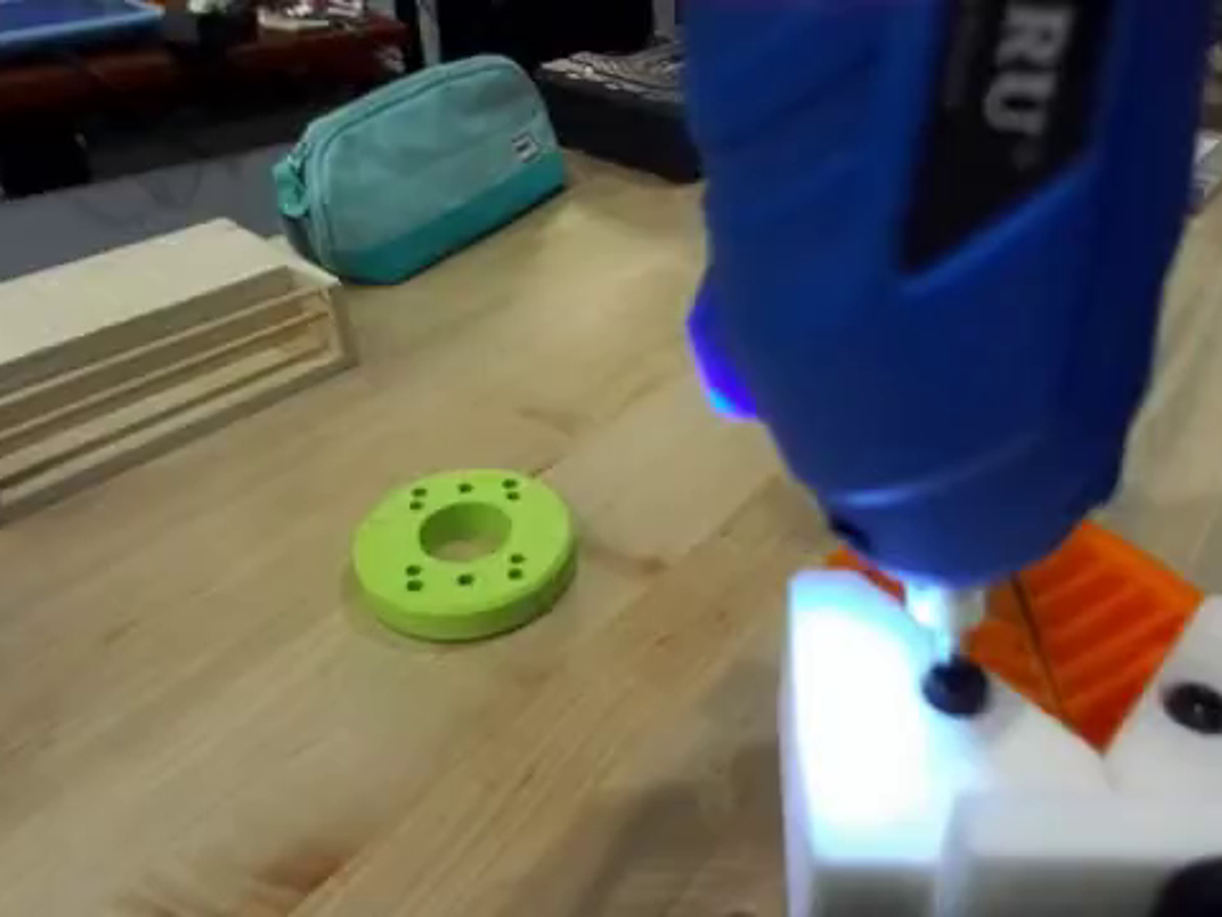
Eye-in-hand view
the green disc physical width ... 9 cm
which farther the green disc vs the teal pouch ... the teal pouch
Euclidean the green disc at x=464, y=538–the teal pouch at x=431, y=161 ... 31 cm
